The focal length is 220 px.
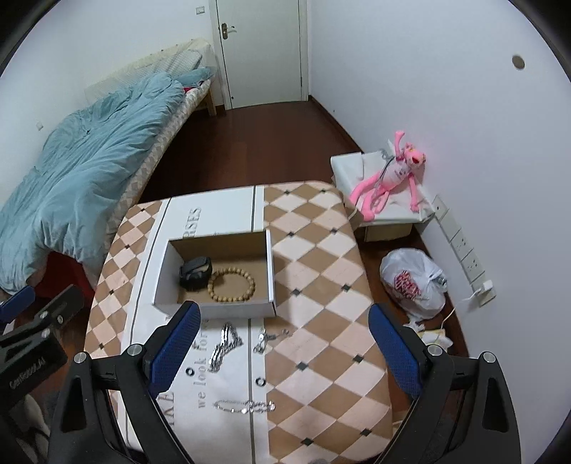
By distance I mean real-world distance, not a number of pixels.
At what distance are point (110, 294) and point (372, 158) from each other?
1126 mm

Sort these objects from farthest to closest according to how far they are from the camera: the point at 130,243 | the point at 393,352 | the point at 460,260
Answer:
the point at 460,260
the point at 130,243
the point at 393,352

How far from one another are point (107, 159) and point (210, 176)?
0.841 m

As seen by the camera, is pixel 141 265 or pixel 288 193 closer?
pixel 141 265

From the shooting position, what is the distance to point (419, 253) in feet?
2.383

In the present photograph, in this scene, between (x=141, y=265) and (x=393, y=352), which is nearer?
(x=393, y=352)

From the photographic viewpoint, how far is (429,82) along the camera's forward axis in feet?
1.684

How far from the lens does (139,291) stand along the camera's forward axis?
36.4 cm

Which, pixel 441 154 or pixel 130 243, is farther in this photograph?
pixel 441 154

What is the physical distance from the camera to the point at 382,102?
86.5cm

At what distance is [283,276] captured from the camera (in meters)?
0.376

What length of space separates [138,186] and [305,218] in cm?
60.5

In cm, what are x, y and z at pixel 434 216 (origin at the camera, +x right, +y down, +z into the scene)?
(60.5, -10.8, 72.7)

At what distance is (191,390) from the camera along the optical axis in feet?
0.854

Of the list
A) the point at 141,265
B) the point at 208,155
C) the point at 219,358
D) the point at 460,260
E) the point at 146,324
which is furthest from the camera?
the point at 208,155

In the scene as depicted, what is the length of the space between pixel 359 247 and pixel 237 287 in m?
0.700

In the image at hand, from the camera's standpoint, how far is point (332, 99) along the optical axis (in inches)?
60.22

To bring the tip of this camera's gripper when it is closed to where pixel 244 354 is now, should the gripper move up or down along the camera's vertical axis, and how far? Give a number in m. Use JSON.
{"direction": "down", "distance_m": 0.131}

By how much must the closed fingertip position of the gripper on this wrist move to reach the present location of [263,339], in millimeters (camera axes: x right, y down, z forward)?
(-32, 110, 182)

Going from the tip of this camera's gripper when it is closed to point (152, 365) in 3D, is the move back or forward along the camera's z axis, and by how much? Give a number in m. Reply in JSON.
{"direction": "back", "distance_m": 0.068}

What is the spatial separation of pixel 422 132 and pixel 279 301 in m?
0.836

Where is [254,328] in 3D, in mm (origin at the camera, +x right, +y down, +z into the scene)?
(-44, 132, 324)

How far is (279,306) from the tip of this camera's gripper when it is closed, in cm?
22.4

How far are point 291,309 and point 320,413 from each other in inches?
6.73

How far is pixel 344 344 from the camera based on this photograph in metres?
0.299

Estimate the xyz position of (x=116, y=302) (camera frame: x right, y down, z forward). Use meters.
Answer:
(-0.344, 0.122, 0.347)

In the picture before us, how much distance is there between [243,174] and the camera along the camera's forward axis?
1303 mm
